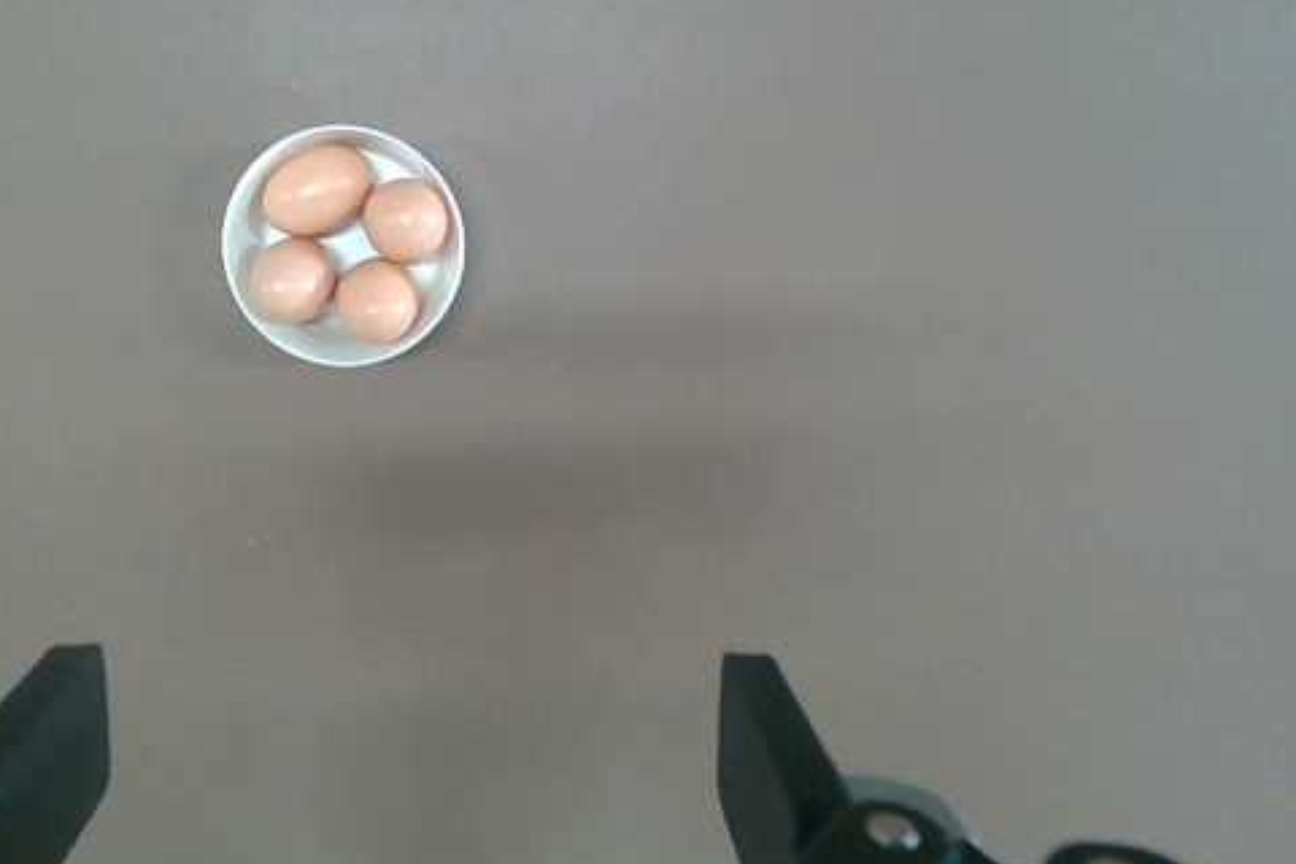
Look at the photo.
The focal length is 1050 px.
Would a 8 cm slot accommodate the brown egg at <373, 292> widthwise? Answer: yes
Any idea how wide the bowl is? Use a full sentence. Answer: The breadth of the bowl is about 12.0 cm.
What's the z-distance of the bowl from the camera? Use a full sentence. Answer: The photo places the bowl at a depth of 52.8 cm.
